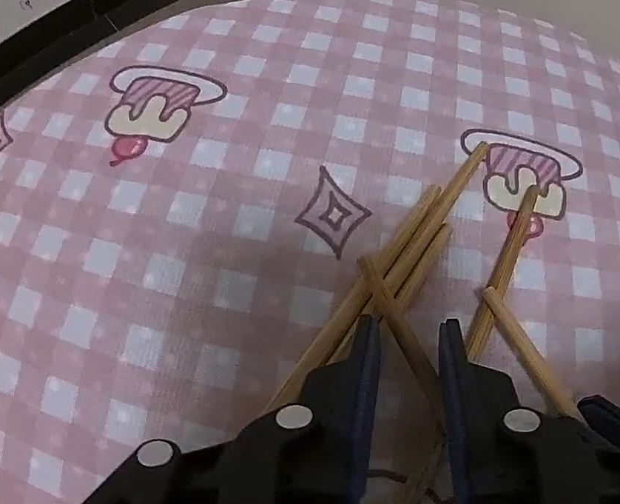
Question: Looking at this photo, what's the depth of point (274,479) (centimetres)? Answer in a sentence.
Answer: Along the camera's viewing axis, point (274,479) is 6.7 centimetres out.

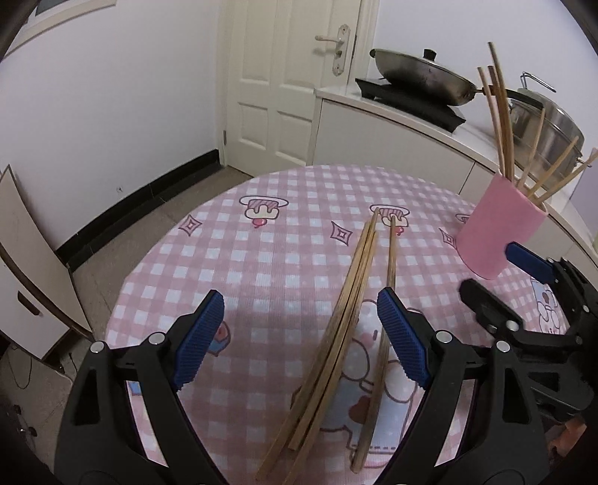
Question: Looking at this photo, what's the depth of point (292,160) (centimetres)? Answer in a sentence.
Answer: Along the camera's viewing axis, point (292,160) is 127.3 centimetres out.

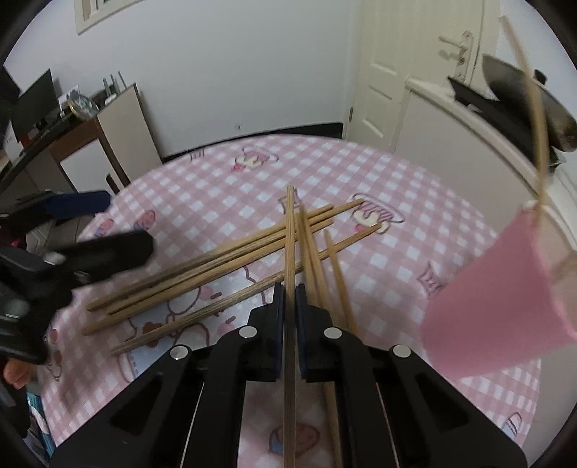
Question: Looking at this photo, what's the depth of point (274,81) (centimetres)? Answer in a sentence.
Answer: Along the camera's viewing axis, point (274,81) is 117.0 centimetres out.

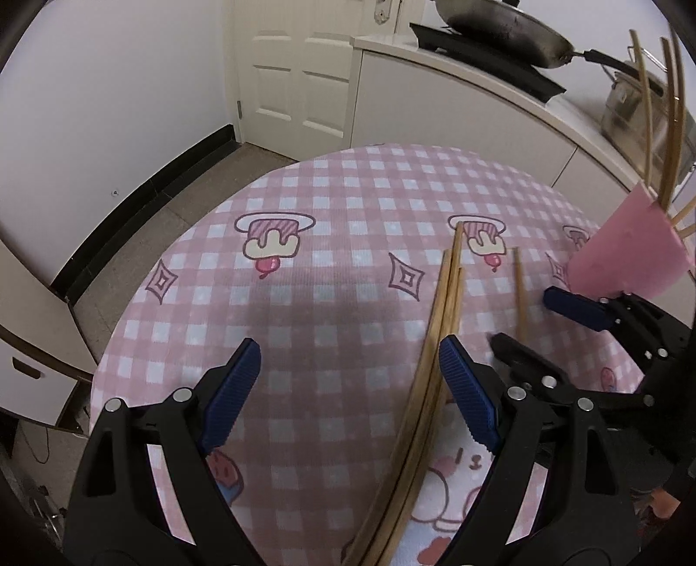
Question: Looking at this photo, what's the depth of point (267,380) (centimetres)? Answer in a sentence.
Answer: Along the camera's viewing axis, point (267,380) is 11.8 centimetres out.

